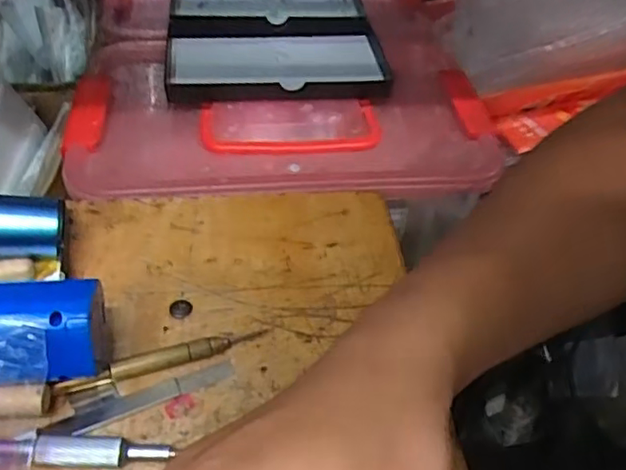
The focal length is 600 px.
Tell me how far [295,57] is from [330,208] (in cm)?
20.5

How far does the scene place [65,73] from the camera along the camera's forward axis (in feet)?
1.876

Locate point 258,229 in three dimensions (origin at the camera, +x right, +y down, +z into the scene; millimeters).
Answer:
(-30, -3, 333)

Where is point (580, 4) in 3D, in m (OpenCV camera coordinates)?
(0.217, -0.187, 0.483)

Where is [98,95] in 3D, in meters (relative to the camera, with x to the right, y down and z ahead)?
(-0.157, -0.102, 0.451)

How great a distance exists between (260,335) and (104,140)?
0.711 feet

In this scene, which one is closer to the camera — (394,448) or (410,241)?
(394,448)

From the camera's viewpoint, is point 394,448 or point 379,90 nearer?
point 394,448

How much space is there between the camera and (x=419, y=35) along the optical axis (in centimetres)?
54.6

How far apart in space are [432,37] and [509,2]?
0.090 metres

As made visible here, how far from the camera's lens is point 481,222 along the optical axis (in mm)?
265

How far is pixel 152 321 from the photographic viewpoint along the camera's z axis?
0.948ft

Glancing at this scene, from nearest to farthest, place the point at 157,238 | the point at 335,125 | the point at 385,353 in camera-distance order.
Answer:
the point at 385,353 → the point at 157,238 → the point at 335,125

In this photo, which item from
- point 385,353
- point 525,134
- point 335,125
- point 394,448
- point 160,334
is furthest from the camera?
point 525,134

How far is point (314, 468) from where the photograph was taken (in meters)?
0.160

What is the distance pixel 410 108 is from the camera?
1.577 ft

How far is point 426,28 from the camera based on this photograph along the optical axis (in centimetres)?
55.8

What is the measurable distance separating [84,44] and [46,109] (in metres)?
0.090

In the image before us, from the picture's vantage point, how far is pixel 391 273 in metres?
0.315

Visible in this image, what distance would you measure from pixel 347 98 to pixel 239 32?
114 millimetres

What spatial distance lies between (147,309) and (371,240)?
0.405ft

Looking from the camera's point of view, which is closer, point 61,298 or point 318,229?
point 61,298

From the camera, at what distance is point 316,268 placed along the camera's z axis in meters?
0.317
